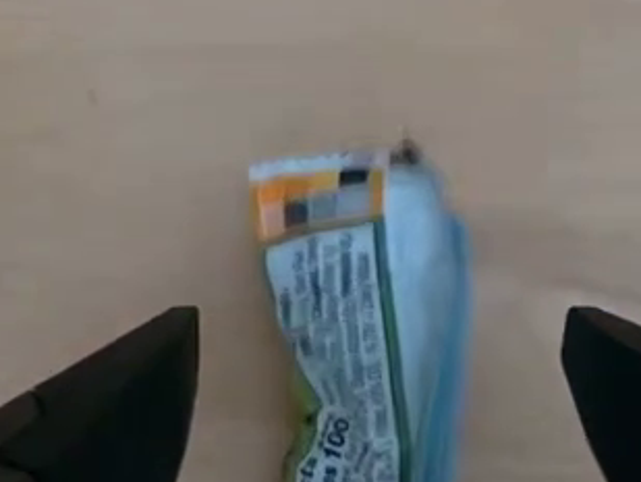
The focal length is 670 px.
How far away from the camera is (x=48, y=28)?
0.383ft

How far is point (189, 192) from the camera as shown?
11.7 centimetres

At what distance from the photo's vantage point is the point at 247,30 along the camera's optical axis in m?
0.12

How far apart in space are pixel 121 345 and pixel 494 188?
69 millimetres

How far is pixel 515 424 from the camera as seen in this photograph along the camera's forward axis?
0.12 m

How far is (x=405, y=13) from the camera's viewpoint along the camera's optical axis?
12.0 cm

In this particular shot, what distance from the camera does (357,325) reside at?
104 mm

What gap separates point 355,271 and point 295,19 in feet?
0.16

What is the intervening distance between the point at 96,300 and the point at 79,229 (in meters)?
0.01

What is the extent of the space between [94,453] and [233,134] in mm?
64

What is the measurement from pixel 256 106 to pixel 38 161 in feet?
0.13

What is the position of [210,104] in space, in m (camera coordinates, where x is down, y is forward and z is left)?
(-0.024, 0.117, 0.019)

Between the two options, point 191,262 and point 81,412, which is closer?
point 81,412

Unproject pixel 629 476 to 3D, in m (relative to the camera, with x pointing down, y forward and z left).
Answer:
(0.031, 0.090, -0.041)

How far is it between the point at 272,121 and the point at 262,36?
1.6 cm

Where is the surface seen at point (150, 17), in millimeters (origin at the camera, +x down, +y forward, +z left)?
(-40, 118, 30)

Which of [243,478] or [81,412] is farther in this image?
[243,478]

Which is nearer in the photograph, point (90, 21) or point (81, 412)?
point (81, 412)

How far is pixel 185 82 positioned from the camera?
0.385 feet

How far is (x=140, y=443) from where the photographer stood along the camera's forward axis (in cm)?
8.0

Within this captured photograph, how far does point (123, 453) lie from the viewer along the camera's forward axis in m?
0.08
